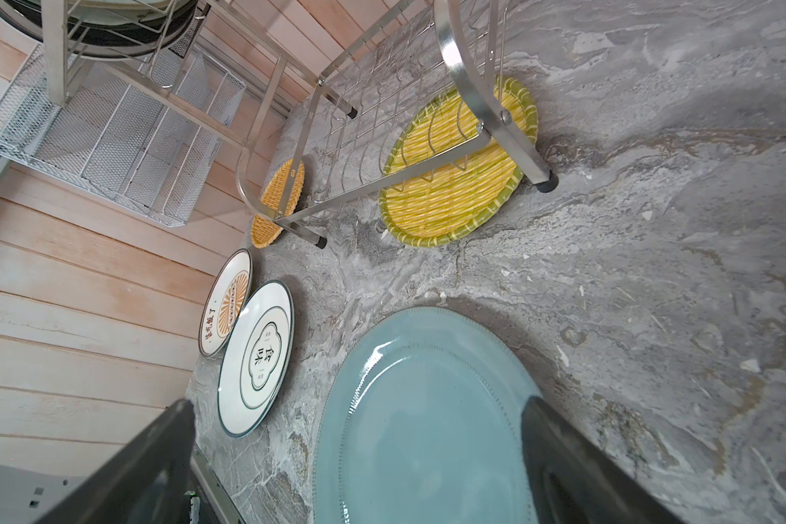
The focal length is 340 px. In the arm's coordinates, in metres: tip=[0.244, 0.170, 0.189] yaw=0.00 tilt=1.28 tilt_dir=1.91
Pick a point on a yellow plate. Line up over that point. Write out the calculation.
Yellow plate: pixel (431, 209)
Spot straight below the gripper: (583, 460)
Offset right in the image ≈ -0.058 m
Offset up in the image ≈ 0.202 m
Image right, in the arm's axes = (cos(yaw), sin(yaw)) = (cos(0.00), sin(0.00)) = (1.000, 0.000)
Image up, in the arm's axes = (-sin(yaw), cos(yaw)) = (0.000, 1.000)
Move = offset right × image right + offset up × image up = -0.058 × (1.000, 0.000) + 0.202 × (0.000, 1.000) = (-0.058, 0.202) m
Target = tip + move = (0.244, 0.170) + (-0.058, 0.202) = (0.186, 0.372) m
Length of the move = √((-0.058)² + 0.202²) = 0.210 m
Already lined up (within 0.02 m)? 0.210 ≥ 0.02, so no
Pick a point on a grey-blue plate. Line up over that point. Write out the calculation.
Grey-blue plate: pixel (417, 463)
Spot straight below the gripper: (583, 460)
Offset right in the image ≈ -0.112 m
Offset up in the image ≈ 0.005 m
Image right, in the arm's axes = (cos(yaw), sin(yaw)) = (cos(0.00), sin(0.00)) = (1.000, 0.000)
Image up, in the arm's axes = (-sin(yaw), cos(yaw)) = (0.000, 1.000)
Move = offset right × image right + offset up × image up = -0.112 × (1.000, 0.000) + 0.005 × (0.000, 1.000) = (-0.112, 0.005) m
Target = tip + move = (0.244, 0.170) + (-0.112, 0.005) = (0.132, 0.175) m
Length of the move = √((-0.112)² + 0.005²) = 0.112 m
Already lined up (within 0.02 m)? 0.112 ≥ 0.02, so no
